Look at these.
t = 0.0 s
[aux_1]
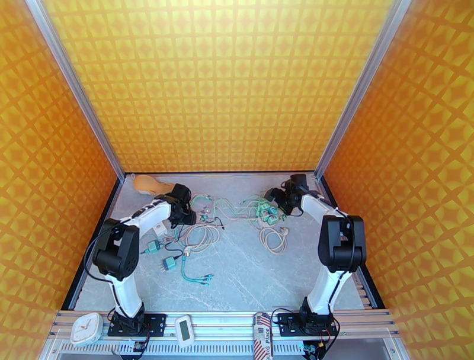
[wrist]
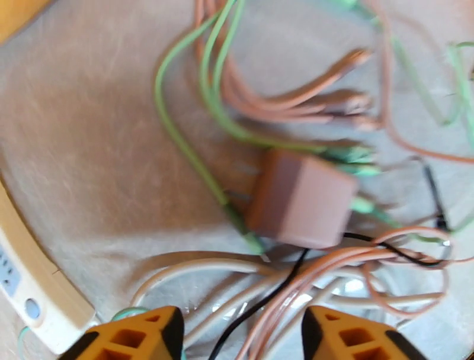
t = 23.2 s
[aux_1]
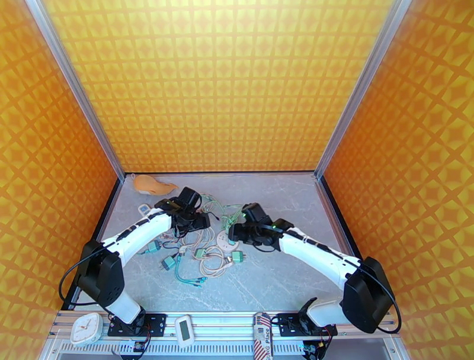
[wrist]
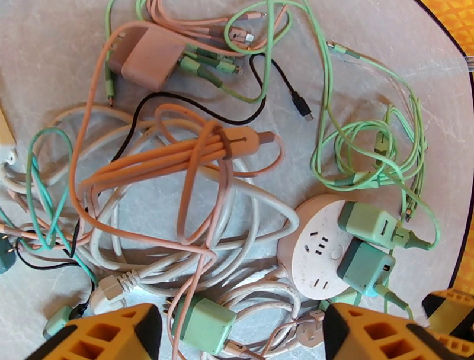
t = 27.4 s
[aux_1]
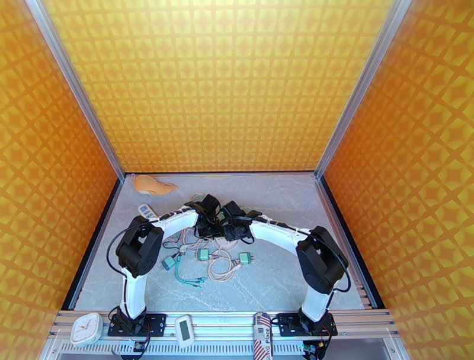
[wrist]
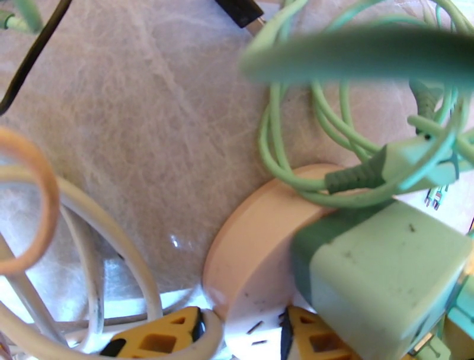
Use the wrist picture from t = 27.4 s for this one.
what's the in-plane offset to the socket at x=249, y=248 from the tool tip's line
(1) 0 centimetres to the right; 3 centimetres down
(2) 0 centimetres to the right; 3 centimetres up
(2) 0 centimetres to the right; 3 centimetres up
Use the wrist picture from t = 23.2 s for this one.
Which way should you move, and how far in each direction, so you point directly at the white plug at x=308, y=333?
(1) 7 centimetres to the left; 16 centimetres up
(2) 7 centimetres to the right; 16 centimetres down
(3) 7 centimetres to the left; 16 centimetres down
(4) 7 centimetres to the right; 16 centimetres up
(2) 7 centimetres to the right; 16 centimetres down
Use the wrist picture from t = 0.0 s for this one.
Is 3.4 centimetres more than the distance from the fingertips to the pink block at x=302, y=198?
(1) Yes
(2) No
(2) No
